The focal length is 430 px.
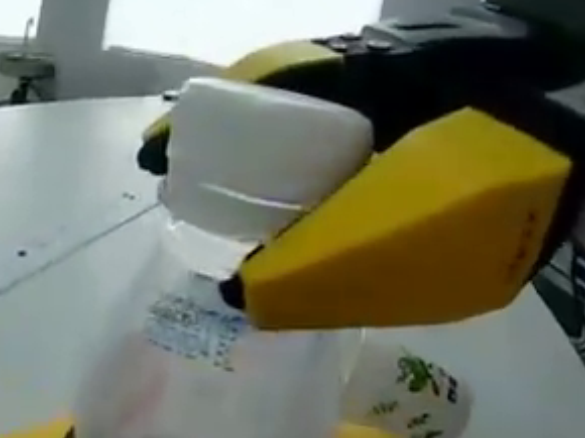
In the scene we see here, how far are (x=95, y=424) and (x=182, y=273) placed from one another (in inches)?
1.58

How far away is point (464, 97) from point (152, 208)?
1.388 ft

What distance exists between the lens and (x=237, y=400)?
69 mm

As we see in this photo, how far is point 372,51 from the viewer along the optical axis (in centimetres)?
10.2

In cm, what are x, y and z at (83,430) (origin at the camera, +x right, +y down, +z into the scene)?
(-4.3, 4.7, 7.6)

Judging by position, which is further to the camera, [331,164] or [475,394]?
[475,394]

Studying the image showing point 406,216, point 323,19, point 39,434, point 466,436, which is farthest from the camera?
point 323,19

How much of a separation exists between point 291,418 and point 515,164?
5.8 cm

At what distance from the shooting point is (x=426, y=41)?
103 millimetres

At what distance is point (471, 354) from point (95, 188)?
0.462m

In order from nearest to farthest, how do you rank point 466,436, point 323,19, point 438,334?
point 466,436 < point 438,334 < point 323,19

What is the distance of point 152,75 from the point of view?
2555 mm

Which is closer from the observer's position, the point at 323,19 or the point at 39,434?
the point at 39,434

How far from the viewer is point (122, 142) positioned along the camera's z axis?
2.428ft

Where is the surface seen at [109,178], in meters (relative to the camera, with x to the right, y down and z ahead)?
(-0.243, -0.057, 0.533)

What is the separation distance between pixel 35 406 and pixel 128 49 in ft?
9.229

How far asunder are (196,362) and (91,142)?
2.412ft

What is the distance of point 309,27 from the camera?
2.382 m

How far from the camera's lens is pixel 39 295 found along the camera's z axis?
0.856ft

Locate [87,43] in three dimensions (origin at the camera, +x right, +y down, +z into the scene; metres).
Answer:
(-1.359, -1.257, 2.535)

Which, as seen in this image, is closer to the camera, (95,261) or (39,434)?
(39,434)

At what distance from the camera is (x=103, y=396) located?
0.074 meters

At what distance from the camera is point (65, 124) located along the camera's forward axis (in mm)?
783
